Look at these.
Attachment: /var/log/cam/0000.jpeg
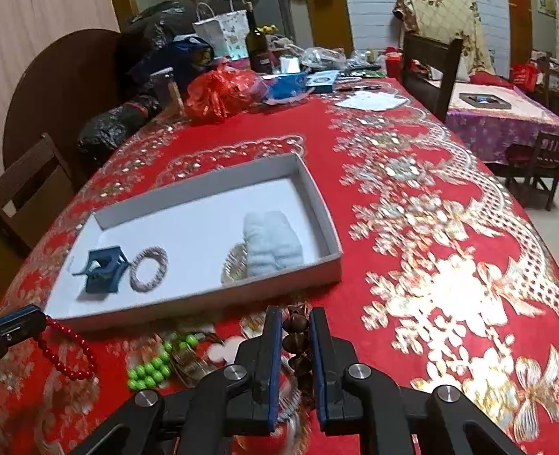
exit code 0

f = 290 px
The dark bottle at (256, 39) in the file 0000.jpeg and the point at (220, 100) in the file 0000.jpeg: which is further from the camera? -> dark bottle at (256, 39) in the file 0000.jpeg
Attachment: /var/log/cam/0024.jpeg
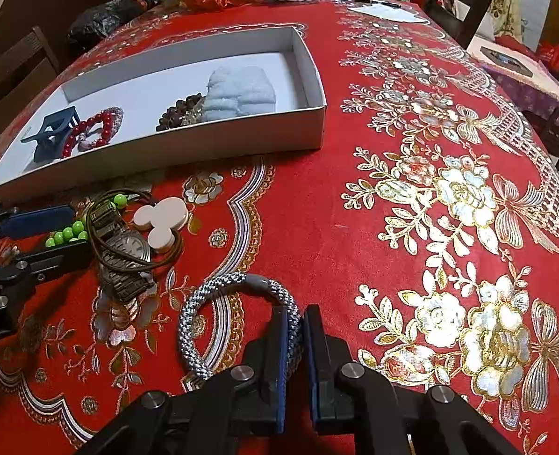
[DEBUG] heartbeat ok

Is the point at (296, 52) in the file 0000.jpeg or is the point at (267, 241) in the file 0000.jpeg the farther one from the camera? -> point at (296, 52) in the file 0000.jpeg
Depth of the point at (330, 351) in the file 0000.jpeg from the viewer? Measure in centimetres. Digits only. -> 8
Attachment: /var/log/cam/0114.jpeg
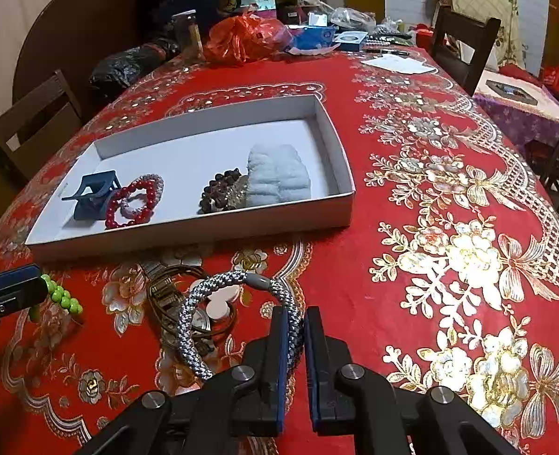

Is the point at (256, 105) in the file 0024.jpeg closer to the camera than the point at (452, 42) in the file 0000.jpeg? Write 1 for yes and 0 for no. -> 1
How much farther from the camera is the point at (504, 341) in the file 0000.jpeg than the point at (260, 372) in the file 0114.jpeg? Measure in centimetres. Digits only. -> 9
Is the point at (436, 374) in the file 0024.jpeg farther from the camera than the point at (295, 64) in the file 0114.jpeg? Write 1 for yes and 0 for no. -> 0
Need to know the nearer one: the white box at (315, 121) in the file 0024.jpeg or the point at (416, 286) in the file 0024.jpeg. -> point at (416, 286) in the file 0024.jpeg
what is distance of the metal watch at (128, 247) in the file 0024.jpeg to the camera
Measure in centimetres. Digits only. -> 15
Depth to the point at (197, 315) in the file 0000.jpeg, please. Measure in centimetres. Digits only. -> 25
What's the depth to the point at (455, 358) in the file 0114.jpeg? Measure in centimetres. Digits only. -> 14
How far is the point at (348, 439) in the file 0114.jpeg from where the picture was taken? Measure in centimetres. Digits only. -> 12
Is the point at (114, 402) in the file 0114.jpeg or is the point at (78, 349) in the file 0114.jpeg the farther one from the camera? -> point at (78, 349) in the file 0114.jpeg
